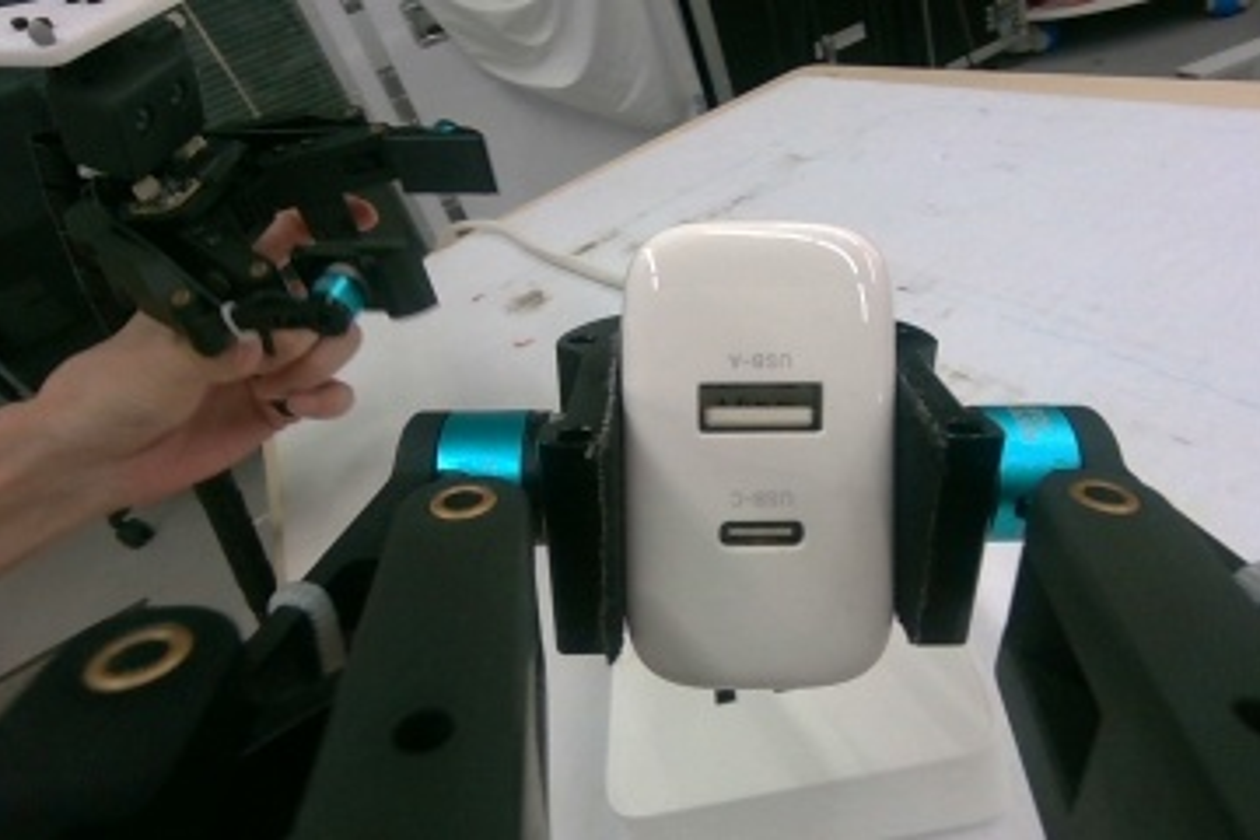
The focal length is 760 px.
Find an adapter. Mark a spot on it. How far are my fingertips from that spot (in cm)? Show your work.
Where the fingertips would meet: pixel (738, 463), depth ≈ 11.2 cm
Adapter: pixel (757, 320), depth ≈ 9.6 cm
Forward = object depth - fingertip depth = 9.6 - 11.2 = -1.6 cm
Right of the fingertips ≈ 0.1 cm
Down from the fingertips ≈ -1.9 cm
Total distance = √(forward² + right² + down²) = √((-1.6)² + 0.1² + (-1.9)²) = 2.5 cm
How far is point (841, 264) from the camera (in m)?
0.10
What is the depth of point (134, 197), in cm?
25.1
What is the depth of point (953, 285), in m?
0.34
